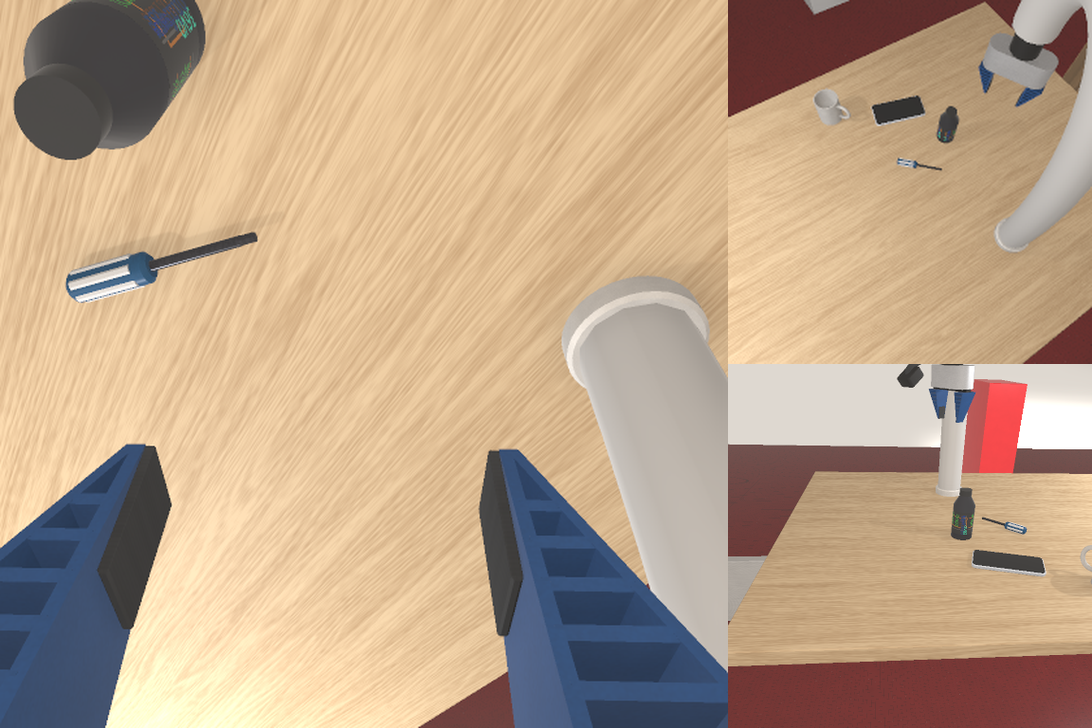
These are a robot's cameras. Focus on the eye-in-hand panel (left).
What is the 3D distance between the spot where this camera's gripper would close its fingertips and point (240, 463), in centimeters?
42.3

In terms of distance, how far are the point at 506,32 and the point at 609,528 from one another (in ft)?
1.434

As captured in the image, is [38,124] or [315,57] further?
[315,57]

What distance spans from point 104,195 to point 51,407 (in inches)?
7.79

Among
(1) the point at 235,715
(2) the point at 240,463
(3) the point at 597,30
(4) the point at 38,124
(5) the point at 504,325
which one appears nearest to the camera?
(4) the point at 38,124

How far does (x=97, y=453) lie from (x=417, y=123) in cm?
36.9

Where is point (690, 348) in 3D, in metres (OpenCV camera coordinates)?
(0.186, -0.009, 0.371)

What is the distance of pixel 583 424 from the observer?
50.1cm

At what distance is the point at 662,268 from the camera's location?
408 mm

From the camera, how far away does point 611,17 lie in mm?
317

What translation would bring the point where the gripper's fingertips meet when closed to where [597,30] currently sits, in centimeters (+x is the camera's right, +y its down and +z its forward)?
(12.3, -18.7, 18.8)

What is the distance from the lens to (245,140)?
36.1 centimetres

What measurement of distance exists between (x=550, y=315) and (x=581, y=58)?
161mm

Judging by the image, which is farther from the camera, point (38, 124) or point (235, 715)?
point (235, 715)

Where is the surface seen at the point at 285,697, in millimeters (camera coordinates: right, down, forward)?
(-101, 430, 841)

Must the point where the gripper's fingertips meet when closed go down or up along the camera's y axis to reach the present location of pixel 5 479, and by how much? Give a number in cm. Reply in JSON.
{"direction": "down", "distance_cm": 7.6}

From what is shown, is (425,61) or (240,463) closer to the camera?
(425,61)

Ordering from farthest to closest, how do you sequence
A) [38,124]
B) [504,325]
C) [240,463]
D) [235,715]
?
[235,715]
[240,463]
[504,325]
[38,124]

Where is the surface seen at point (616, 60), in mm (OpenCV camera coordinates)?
(127, -153, 329)

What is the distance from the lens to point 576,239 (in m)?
0.397

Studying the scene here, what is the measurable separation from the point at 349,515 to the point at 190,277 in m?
0.270

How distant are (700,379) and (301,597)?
47.3 centimetres

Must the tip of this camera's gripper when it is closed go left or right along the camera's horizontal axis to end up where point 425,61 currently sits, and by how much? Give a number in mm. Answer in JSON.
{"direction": "right", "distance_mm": 40}

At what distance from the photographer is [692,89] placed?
337mm

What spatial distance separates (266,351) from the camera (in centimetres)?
46.0

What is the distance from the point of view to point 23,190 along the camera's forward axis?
15.09 inches

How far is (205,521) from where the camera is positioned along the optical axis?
1.951 ft
